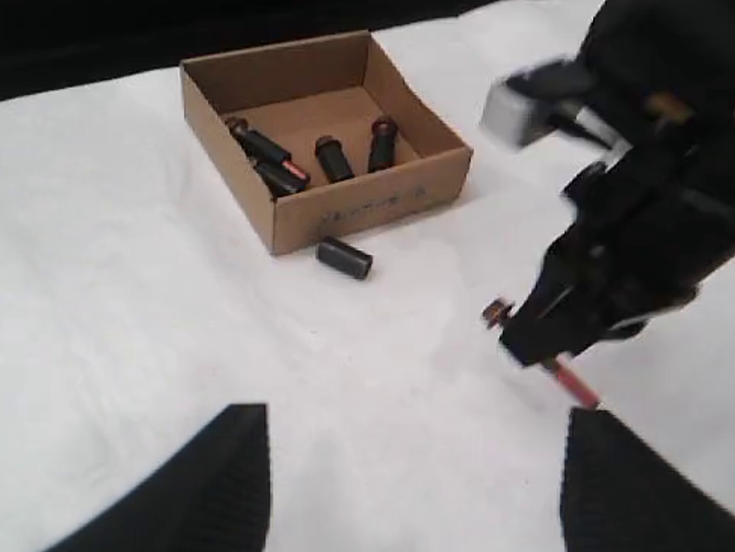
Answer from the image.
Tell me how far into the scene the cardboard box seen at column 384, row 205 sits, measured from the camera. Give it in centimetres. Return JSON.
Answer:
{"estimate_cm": 49.8}
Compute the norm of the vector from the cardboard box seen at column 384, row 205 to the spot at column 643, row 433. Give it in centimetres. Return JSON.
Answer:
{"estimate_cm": 21.7}
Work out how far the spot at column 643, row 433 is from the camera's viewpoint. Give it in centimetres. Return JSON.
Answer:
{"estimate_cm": 43.7}
